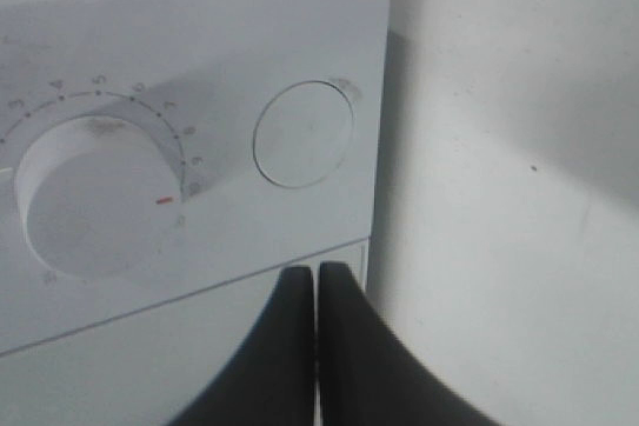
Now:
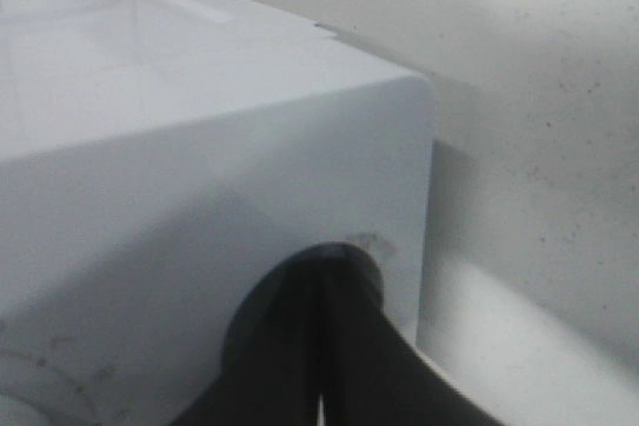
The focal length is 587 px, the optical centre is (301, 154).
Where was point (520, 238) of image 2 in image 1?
[443, 94]
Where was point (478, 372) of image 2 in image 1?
[419, 192]
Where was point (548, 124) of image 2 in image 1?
[459, 15]
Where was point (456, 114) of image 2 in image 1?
[410, 15]
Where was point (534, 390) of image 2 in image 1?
[449, 194]
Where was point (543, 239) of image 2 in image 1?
[455, 92]
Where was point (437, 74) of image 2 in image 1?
out of view
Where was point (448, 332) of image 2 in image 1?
[403, 169]
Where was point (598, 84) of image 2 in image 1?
out of view
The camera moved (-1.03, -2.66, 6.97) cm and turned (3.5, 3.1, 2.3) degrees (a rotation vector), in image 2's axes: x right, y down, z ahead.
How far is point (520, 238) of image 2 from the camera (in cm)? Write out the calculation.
Match in image 1: (443, 94)
Lens distortion: small
Corrected for the turn = (443, 94) rotated by (-3.5, -3.1, -2.3) degrees = (407, 126)
Disparity in x = 407 - 520 = -113 px
Pixels from centre = 407 - 301 = 106 px
Depth = (focal length · move right - pixels from centre · move ahead) / disparity = (587 · (-1.03) - 106 · 6.97) / (-113) = (-604.61 - 738.82) / (-113) = -1343.43 / (-113) = 11.9 cm
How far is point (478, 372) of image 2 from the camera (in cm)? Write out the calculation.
Match in image 1: (419, 192)
Lens distortion: small
Corrected for the turn = (419, 192) rotated by (-3.5, -3.1, -2.3) degrees = (389, 224)
Disparity in y = 224 - 372 = -148 px
Pixels from centre = 224 - 154 = 70 px
Depth = (focal length · move down - pixels from centre · move ahead) / disparity = (587 · (-2.66) - 70 · 6.97) / (-148) = (-1561.42 - 487.9) / (-148) = -2049.32 / (-148) = 13.8 cm
